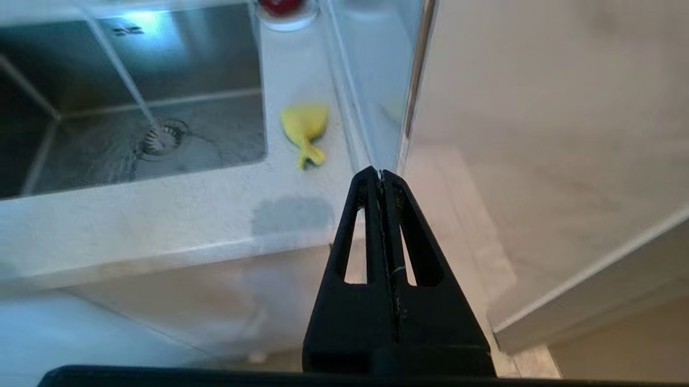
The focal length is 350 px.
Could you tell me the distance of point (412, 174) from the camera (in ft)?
0.972

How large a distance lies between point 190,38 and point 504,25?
69.2 centimetres

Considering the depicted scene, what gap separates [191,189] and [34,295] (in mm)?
215

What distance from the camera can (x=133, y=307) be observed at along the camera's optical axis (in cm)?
48.3

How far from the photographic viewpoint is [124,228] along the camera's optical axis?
1.235ft

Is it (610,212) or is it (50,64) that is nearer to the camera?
(610,212)

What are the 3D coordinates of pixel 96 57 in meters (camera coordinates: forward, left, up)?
(0.694, 0.503, 0.280)

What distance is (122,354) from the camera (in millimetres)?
662

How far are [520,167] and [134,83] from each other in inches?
31.14

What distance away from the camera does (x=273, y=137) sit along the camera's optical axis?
446 millimetres

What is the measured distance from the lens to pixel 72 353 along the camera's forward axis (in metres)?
0.610

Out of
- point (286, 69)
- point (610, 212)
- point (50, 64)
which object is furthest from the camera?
point (50, 64)

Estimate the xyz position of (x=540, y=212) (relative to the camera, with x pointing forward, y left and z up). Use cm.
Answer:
(38.8, -22.4, -2.1)

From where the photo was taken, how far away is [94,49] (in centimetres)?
68.1

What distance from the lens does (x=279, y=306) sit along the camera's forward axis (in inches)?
23.03

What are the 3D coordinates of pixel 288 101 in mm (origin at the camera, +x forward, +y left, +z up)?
(485, 78, 131)

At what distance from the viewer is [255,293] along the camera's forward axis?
0.516 m

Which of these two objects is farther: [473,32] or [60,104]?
[60,104]

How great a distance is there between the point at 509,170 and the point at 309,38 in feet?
1.304

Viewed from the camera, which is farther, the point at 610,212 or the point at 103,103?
the point at 103,103

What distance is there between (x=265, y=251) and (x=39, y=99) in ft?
2.273

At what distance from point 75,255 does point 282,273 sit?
0.231 metres

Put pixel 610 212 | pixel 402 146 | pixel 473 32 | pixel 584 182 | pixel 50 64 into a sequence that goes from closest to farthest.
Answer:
pixel 473 32 → pixel 402 146 → pixel 584 182 → pixel 610 212 → pixel 50 64
